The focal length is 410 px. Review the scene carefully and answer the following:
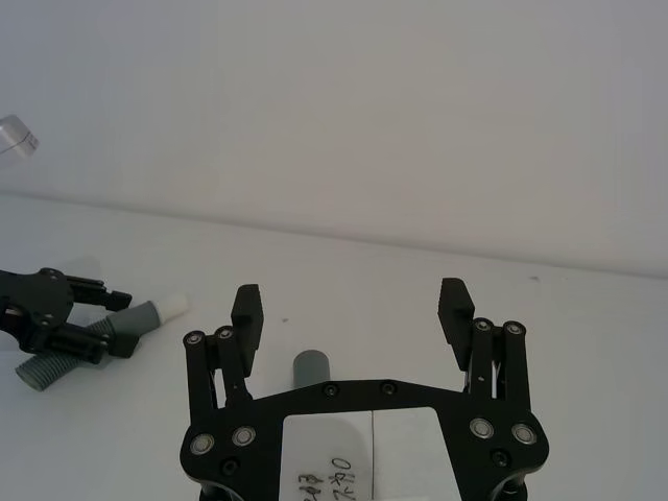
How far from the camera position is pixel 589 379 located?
0.326m

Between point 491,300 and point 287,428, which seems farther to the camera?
point 491,300

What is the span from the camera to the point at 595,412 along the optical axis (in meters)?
0.300

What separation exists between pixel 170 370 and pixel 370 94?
30.5 centimetres

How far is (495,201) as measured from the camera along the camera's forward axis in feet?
1.436

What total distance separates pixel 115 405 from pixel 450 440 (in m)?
0.269

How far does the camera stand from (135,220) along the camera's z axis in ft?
1.628

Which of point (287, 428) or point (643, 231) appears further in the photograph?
point (643, 231)

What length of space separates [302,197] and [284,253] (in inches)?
2.81

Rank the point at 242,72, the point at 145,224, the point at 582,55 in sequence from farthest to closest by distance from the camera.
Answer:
the point at 145,224 > the point at 242,72 > the point at 582,55

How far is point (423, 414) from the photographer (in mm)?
109

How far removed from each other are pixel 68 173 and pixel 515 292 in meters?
0.553

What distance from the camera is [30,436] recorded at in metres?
0.267

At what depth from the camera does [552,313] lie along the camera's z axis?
0.389 m

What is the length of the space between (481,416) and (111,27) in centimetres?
48.7

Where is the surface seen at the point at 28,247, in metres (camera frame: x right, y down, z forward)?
(-0.333, -0.003, 0.440)

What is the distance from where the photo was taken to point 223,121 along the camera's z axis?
0.446 m

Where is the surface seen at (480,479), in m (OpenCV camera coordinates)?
(0.034, 0.054, 0.095)

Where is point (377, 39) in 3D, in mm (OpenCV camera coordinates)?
(38, -193, 372)

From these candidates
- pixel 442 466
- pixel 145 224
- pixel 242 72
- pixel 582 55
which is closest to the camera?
pixel 442 466

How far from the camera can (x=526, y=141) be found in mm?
398

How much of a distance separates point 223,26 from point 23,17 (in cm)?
21.8
